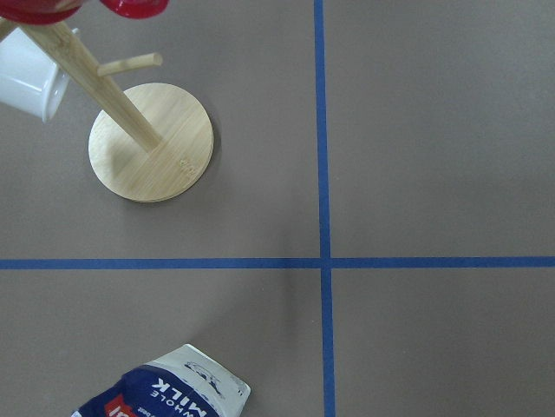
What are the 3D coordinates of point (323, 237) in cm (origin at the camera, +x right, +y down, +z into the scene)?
(4.5, 2.7, 39.8)

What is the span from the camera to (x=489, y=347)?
0.369 meters

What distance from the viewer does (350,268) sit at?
0.391m

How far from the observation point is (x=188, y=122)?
41.7 centimetres

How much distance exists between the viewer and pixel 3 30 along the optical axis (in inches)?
8.17

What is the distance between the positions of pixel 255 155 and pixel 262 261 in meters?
0.110

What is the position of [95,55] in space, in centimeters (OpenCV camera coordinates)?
(-20.6, -17.5, 45.4)

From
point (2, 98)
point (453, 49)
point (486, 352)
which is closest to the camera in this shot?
point (2, 98)

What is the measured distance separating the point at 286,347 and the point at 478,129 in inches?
11.45

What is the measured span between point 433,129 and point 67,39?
1.097 ft

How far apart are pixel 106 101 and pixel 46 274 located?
0.665 ft

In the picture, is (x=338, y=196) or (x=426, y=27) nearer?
(x=338, y=196)

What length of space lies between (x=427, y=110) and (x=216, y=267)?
269mm

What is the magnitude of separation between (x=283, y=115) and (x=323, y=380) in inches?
10.43

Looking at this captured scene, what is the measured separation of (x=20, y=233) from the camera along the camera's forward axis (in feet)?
1.367

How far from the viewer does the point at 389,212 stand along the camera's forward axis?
0.399 metres

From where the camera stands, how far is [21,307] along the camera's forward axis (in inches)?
15.77

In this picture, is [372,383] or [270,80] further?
[270,80]

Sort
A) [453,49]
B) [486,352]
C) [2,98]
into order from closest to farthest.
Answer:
[2,98] < [486,352] < [453,49]

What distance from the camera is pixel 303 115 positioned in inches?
16.73

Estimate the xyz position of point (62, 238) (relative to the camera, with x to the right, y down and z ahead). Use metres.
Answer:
(-0.220, 0.028, 0.413)

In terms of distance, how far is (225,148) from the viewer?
422 millimetres

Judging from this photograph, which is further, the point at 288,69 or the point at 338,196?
the point at 288,69
